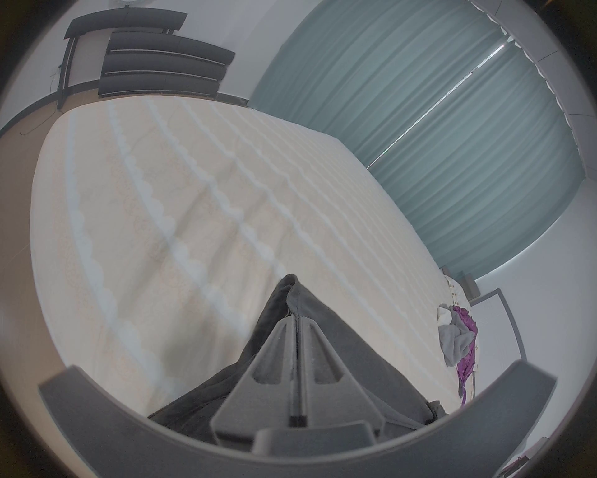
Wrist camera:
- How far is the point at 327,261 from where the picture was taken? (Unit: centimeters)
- 24.3 centimeters
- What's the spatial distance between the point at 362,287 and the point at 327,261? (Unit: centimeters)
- 8.5 centimeters
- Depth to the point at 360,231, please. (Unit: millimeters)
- 380 millimeters
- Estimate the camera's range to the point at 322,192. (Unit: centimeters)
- 36.3 centimeters
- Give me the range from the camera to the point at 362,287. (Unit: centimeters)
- 26.4 centimeters
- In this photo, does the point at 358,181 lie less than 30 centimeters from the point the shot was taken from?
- no
